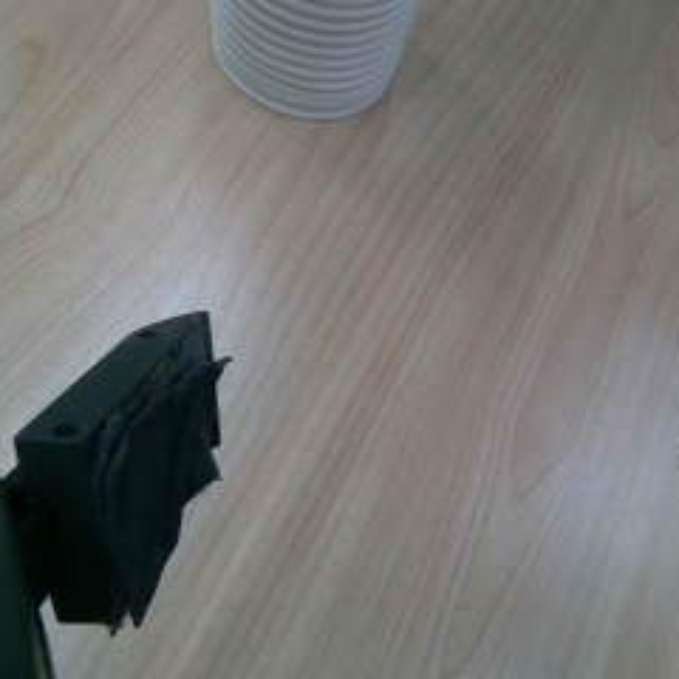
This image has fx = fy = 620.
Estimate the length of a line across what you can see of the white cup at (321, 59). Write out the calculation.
True size ≈ 6.6 cm
Edges: (219, 59), (400, 59)
Size in the image = 400 − 219 = 181 px
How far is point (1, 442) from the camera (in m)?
0.17
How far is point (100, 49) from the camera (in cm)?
22.1
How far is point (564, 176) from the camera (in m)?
0.25
